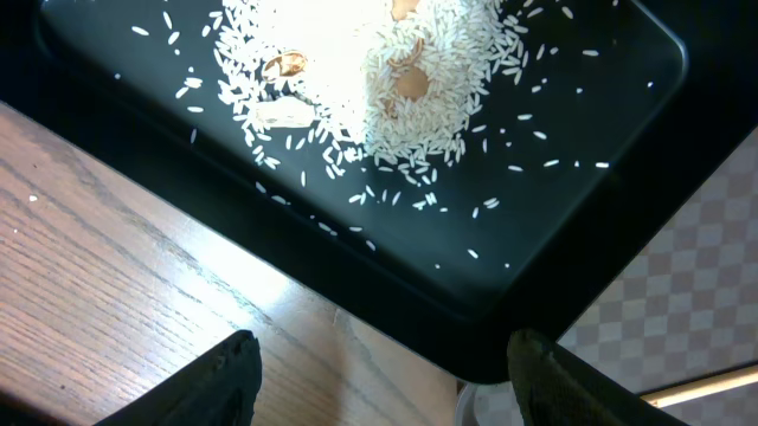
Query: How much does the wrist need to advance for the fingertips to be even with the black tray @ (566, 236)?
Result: About 9.7 cm along the axis.
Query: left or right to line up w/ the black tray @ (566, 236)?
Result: Confirmed: right.
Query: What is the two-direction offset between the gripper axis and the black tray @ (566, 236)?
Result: The gripper should go 9.3 cm to the right and 2.2 cm down.
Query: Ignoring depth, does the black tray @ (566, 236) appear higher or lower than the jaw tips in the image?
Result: The black tray @ (566, 236) is higher in the image.
